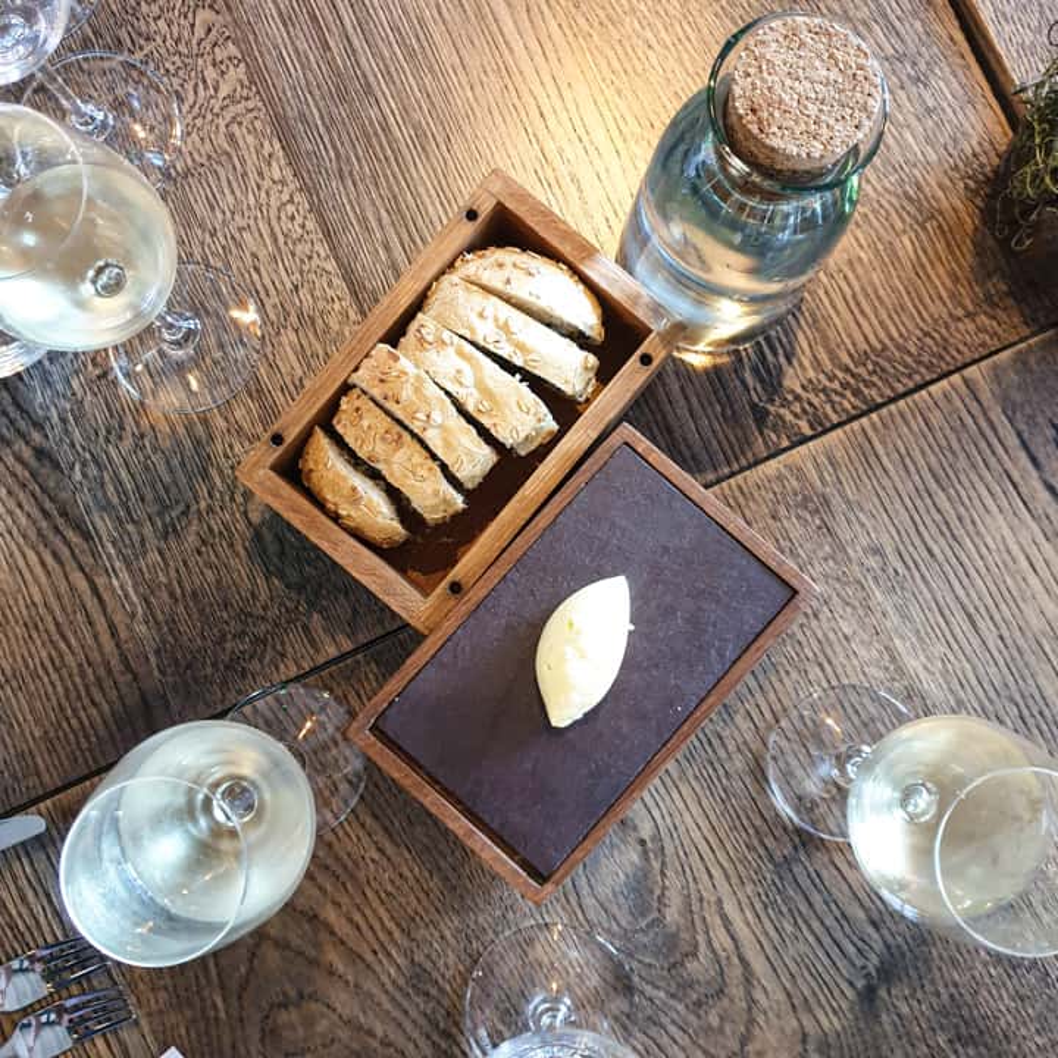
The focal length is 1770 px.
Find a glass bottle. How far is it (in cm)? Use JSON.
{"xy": [733, 218], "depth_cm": 74.7}
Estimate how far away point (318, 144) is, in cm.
83.9
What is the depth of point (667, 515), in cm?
75.9
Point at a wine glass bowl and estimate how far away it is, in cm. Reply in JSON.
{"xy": [187, 844], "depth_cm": 75.7}
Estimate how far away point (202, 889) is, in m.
0.748
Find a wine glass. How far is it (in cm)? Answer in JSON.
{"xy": [900, 794], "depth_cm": 76.9}
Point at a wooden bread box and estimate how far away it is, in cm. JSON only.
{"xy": [512, 479], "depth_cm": 79.9}
